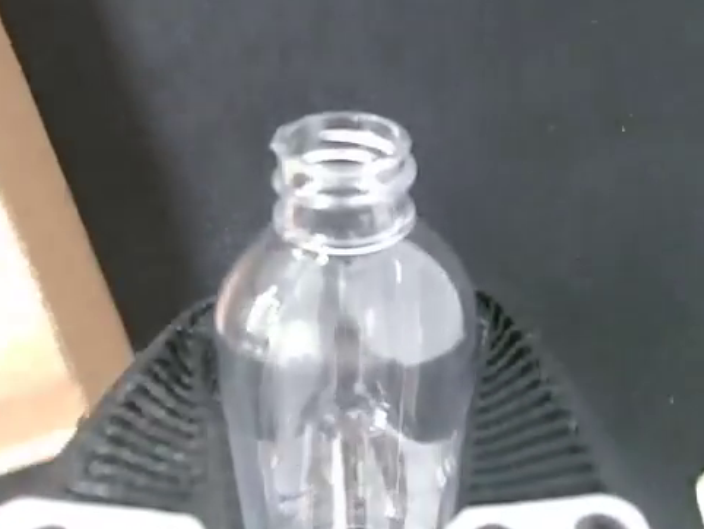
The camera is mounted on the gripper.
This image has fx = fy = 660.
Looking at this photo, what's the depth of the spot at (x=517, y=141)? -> 22.5 centimetres
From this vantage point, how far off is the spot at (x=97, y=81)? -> 22.0 centimetres
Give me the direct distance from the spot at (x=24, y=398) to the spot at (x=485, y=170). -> 17.8 centimetres
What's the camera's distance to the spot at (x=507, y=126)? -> 22.4 centimetres
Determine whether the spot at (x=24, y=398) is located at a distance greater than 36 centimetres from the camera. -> Nope
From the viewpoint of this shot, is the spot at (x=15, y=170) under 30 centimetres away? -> Yep
